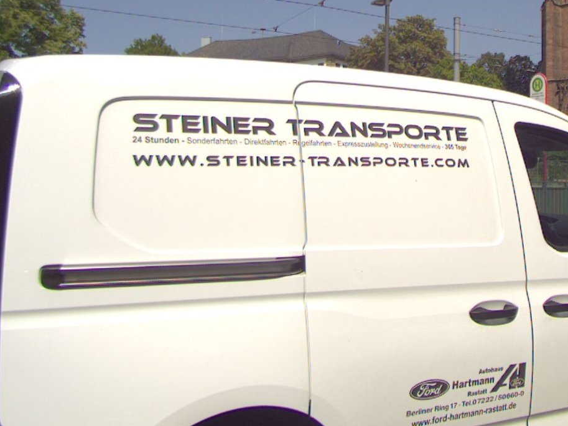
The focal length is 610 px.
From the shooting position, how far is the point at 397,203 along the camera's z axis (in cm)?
214

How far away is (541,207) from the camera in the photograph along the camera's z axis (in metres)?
2.31

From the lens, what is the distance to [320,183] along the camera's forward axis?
2.03 m

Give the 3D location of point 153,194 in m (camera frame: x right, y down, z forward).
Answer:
(-0.36, -0.05, 1.78)

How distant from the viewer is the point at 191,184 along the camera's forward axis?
1.92 metres

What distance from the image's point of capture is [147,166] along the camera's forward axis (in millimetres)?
1880

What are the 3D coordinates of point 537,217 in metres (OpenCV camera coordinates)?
(1.06, 0.02, 2.47)

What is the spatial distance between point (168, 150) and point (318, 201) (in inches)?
19.4

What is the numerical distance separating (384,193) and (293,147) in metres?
0.37

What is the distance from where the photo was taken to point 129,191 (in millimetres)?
1779

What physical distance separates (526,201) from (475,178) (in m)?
0.26

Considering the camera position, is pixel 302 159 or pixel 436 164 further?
pixel 436 164

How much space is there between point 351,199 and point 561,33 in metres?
77.6

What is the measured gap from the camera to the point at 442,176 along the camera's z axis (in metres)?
2.25

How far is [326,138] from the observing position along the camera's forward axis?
6.90 feet

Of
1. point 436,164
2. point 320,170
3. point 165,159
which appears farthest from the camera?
point 436,164

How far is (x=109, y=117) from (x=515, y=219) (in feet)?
4.99

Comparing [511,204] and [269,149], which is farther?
[511,204]

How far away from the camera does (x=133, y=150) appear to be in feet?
5.92

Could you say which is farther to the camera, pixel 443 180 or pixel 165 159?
pixel 443 180

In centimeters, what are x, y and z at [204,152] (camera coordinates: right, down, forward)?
(-24, -18, 194)

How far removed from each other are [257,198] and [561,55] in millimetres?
77481

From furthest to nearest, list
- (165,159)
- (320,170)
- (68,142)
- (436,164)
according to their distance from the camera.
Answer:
(436,164)
(320,170)
(165,159)
(68,142)
